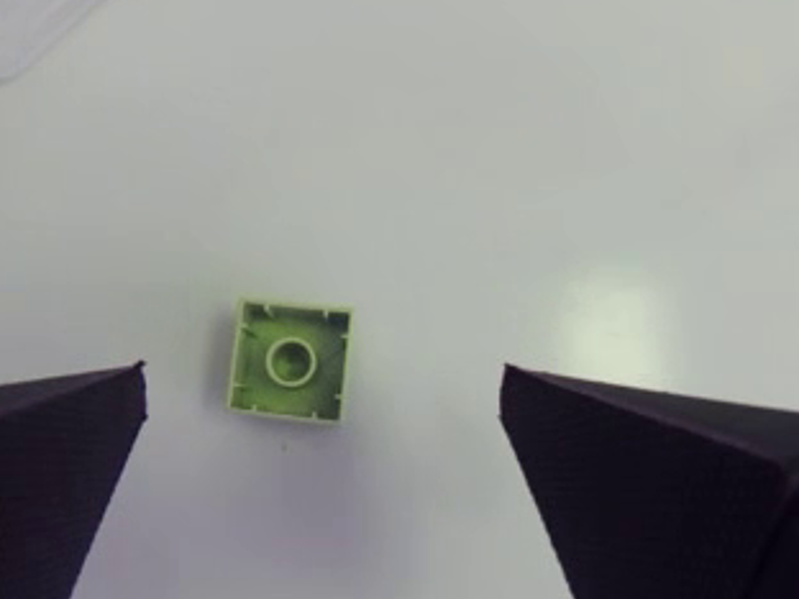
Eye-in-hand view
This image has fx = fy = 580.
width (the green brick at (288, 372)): 1.2 inches.
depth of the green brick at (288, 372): 6.2 inches.
